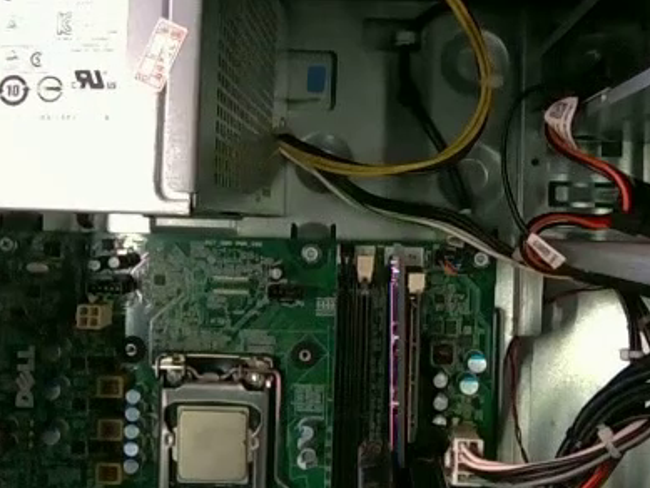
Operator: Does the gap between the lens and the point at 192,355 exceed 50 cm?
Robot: No
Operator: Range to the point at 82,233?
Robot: 29.2 cm
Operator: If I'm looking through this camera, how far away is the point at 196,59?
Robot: 14.4 cm
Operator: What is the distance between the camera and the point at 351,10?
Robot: 29.1 cm
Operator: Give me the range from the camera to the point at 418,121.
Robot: 29.0 cm
